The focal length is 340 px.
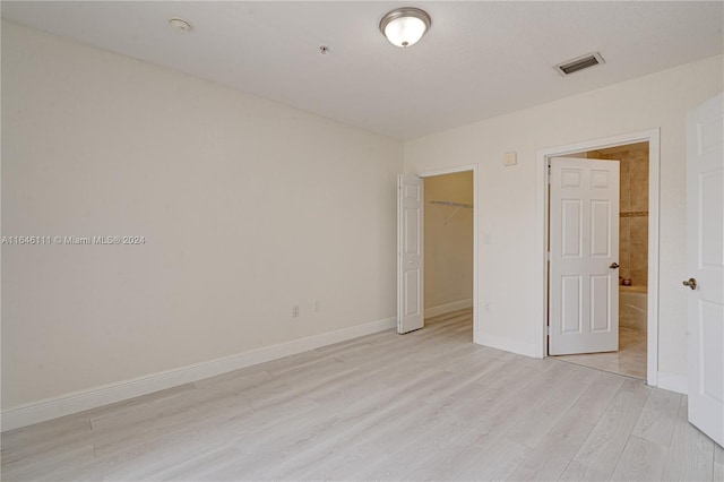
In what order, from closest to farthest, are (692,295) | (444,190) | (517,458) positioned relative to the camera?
(517,458)
(692,295)
(444,190)

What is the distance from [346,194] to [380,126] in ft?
3.19

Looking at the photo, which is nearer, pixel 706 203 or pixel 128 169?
pixel 706 203

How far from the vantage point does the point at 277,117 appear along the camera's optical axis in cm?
360

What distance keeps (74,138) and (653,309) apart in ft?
15.7

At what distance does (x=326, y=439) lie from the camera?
214 cm

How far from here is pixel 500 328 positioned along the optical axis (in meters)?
3.93

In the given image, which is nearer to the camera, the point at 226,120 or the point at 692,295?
the point at 692,295

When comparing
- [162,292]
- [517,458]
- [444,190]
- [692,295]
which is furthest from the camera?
[444,190]

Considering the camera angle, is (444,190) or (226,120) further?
(444,190)

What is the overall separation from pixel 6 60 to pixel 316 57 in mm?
2045

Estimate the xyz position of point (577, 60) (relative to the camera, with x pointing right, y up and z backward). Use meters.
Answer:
(1.72, 1.44, -2.70)

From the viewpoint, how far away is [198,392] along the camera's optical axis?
111 inches

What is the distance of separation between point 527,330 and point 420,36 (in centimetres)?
310

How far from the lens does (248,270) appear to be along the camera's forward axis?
3.38 m

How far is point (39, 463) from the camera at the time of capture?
1924 millimetres

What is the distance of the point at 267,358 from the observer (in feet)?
11.5

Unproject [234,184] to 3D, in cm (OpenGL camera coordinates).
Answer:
(-123, 54, -327)

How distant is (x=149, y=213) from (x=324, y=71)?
74.1 inches

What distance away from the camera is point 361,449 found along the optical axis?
2.04 meters

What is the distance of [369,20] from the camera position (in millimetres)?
2207

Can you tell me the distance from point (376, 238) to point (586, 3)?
317 centimetres

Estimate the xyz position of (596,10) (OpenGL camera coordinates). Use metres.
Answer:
(1.46, 1.43, -2.10)
